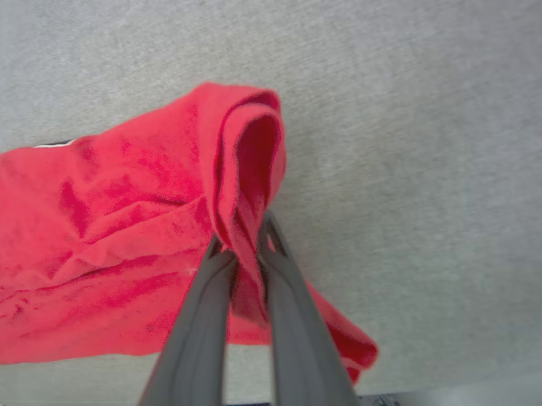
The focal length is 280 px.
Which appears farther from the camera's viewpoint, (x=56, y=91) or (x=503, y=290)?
(x=56, y=91)

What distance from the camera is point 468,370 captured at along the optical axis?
0.449 ft

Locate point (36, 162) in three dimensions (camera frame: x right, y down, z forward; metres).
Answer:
(-0.141, -0.025, 0.152)

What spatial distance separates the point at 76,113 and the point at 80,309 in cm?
12.5

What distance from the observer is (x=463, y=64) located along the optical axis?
127 mm

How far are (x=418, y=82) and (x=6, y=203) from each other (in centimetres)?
24.6

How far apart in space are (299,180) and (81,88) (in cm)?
14.9

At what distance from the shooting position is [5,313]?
0.172 metres

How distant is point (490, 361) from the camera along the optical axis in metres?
0.134

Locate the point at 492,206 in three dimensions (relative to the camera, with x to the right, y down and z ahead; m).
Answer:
(0.097, 0.001, 0.128)

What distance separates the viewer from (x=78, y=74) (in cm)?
16.3

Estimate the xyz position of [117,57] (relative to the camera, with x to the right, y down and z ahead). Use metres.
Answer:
(-0.093, -0.089, 0.157)

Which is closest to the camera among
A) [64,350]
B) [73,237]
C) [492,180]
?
[492,180]

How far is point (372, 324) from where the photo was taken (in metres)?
0.142

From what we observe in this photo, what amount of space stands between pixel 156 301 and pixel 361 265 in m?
0.113

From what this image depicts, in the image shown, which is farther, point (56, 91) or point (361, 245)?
point (56, 91)

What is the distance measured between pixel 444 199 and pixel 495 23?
0.080 m

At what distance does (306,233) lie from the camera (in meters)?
0.144

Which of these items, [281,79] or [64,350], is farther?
[64,350]

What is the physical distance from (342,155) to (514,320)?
0.107 meters

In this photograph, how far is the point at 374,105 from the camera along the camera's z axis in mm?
134

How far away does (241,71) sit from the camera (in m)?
0.143

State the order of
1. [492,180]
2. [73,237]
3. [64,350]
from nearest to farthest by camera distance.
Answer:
[492,180]
[73,237]
[64,350]
